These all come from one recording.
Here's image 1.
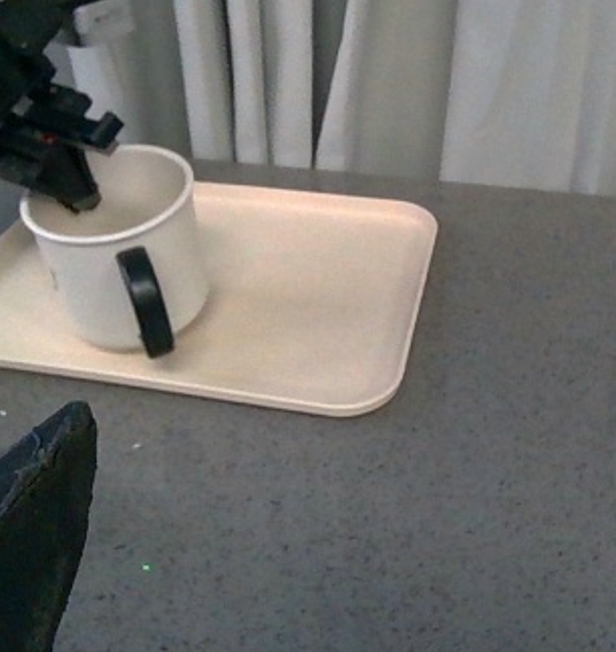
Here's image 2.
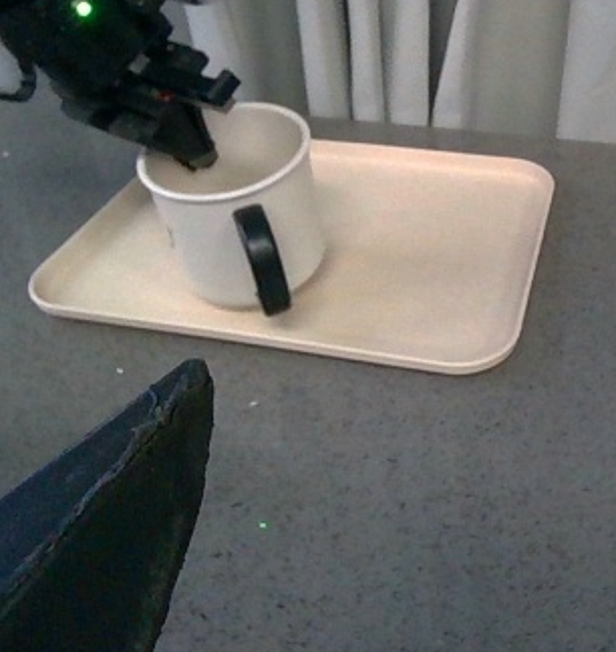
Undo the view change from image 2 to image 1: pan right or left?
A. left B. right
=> A
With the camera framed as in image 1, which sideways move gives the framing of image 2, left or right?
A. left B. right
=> A
